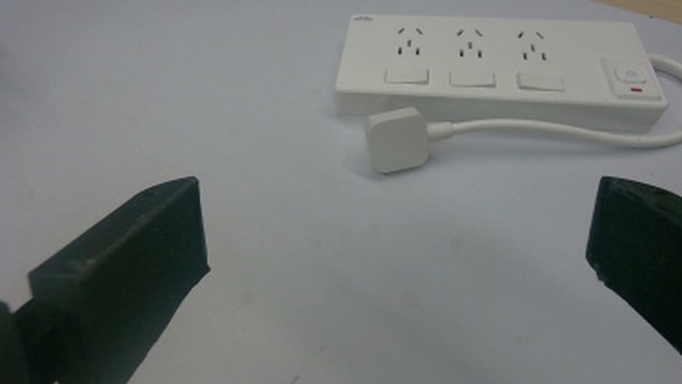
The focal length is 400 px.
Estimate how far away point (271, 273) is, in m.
0.22
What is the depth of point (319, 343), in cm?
19.9
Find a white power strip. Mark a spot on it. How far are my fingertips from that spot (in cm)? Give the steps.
Where the fingertips would meet: pixel (388, 188), depth: about 11.2 cm
White power strip: pixel (561, 71), depth: about 26.6 cm
Ahead = object depth - fingertip depth = 26.6 - 11.2 = 15.4 cm
Right of the fingertips: about 12.9 cm
Down from the fingertips: about -6.9 cm
Straight-line distance = sqrt(ahead^2 + right^2 + down^2) = sqrt(15.4^2 + 12.9^2 + (-6.9)^2) = 21.2 cm
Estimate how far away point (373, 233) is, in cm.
23.3
